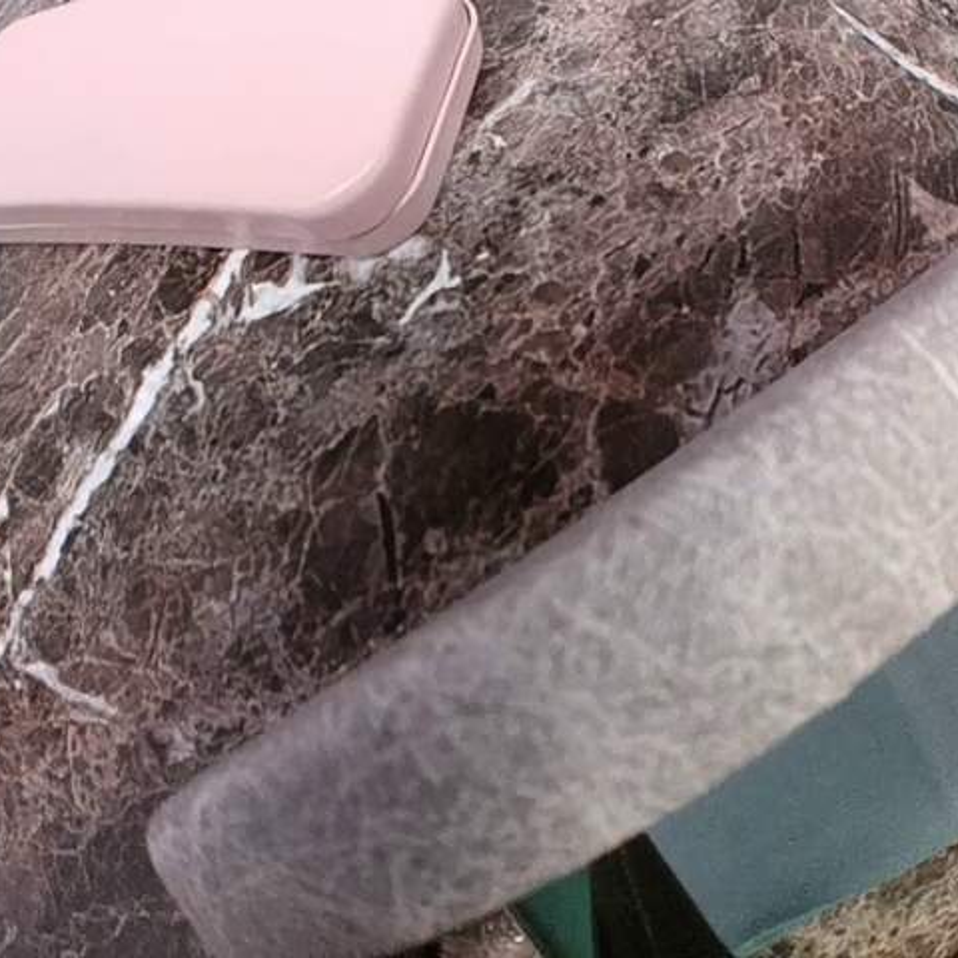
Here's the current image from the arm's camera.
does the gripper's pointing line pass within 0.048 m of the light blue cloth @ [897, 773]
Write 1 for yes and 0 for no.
0
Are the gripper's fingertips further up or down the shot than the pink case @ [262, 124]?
Down.
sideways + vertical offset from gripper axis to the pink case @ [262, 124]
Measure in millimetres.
Left by 48 mm, then up by 103 mm.
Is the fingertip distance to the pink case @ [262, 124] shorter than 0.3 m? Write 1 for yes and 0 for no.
1
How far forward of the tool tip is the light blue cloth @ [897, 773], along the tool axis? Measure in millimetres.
Around 5 mm.
